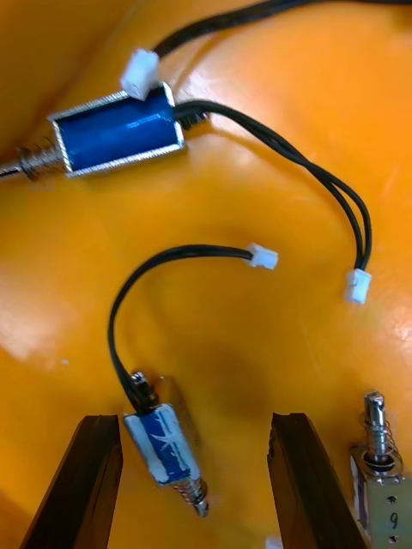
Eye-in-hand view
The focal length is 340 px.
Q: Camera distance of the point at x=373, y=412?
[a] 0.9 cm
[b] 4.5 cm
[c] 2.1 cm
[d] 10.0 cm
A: d
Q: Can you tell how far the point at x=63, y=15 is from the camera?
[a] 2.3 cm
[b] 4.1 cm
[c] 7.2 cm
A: c
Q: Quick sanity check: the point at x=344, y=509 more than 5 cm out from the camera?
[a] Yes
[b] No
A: a
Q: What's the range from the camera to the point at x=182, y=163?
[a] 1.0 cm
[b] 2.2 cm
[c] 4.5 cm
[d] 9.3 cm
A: d
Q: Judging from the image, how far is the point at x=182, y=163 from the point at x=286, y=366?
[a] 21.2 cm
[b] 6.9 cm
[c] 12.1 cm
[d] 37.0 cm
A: b
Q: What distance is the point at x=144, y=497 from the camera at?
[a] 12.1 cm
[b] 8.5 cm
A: a
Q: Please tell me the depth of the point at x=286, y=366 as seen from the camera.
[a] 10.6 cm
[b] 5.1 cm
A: a
